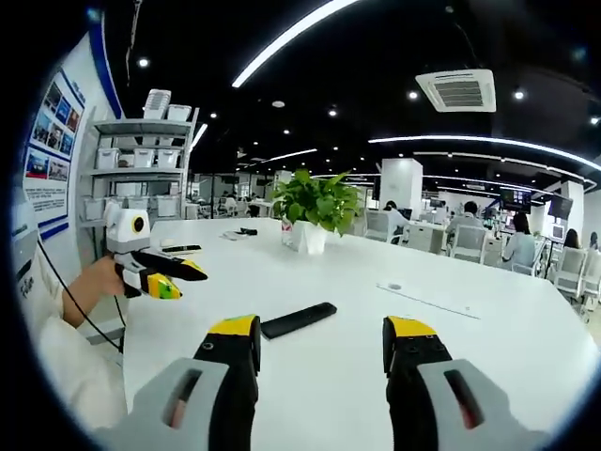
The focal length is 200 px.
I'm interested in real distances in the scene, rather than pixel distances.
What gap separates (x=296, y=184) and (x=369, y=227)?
2.569 metres

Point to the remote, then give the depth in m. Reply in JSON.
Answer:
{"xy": [299, 319], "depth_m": 0.310}

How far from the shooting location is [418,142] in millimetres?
4297

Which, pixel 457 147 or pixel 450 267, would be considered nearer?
pixel 450 267

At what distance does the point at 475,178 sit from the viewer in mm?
4825

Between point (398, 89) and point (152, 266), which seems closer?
point (152, 266)

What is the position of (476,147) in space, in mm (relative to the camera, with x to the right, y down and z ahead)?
(3974, -2071, 3420)

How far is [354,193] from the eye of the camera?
2.511ft

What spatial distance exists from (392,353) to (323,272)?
51.8cm

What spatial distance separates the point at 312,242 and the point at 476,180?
6.704m

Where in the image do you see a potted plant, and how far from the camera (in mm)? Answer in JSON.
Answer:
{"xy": [313, 214], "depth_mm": 688}

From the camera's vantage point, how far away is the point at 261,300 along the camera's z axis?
1.262ft

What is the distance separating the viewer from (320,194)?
29.11 inches

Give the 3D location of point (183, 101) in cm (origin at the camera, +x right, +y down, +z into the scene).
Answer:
(-260.7, -251.7, 257.6)

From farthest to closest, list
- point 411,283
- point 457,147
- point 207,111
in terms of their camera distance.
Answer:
point 457,147 → point 207,111 → point 411,283

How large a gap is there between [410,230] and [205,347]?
3.483 metres

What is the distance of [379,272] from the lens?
24.15 inches

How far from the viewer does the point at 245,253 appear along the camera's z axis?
28.17 inches

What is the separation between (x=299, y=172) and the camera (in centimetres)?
70.4
